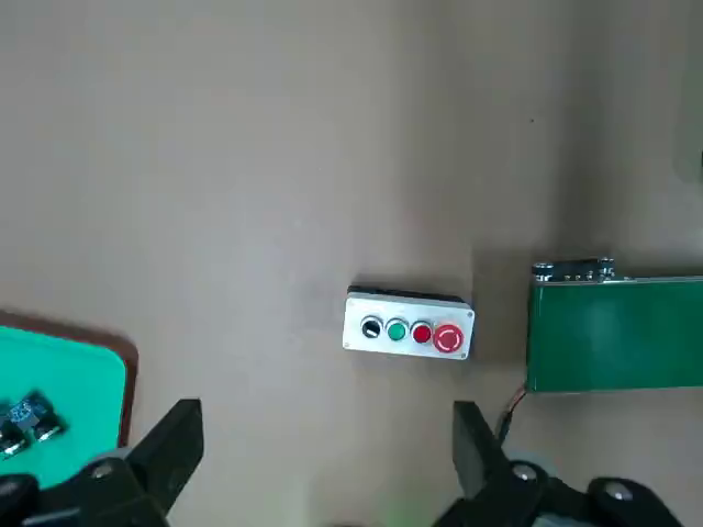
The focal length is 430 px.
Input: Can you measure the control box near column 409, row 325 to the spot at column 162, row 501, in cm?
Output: 45.7
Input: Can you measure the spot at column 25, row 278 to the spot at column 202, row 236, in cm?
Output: 27.1
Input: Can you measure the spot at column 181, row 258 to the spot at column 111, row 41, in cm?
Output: 29.8
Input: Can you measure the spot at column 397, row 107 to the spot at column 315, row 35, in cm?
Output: 13.9
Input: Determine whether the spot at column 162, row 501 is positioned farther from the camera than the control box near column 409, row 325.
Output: No.
